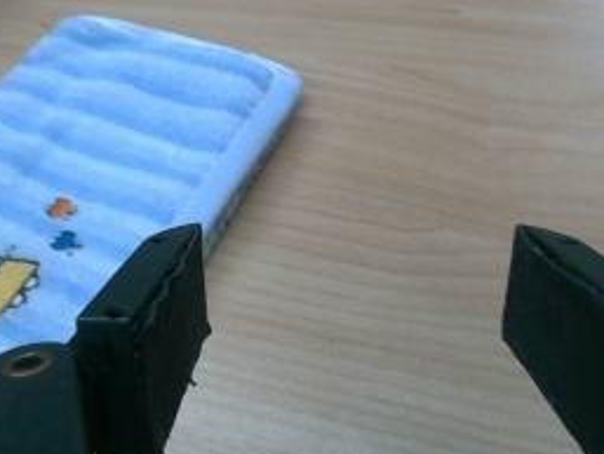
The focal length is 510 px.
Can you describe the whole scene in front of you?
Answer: I'm looking down at a light brown wood-grain surface with my two dark gripper fingers at the lower left and lower right. A soft blue item with ridges and small colourful designs lies at the upper left. The surface between my fingers is clear.
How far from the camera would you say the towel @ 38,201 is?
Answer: 187 millimeters.
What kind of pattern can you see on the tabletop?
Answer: Wood grain
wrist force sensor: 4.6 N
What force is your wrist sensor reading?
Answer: 4.6 N
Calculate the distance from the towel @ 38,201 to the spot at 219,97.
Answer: 78 millimeters.
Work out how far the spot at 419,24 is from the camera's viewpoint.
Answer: 268 millimeters.
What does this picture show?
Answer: A light blue, padded-looking fabric item lies on a wooden surface, with dark gripper fingers in the foreground.
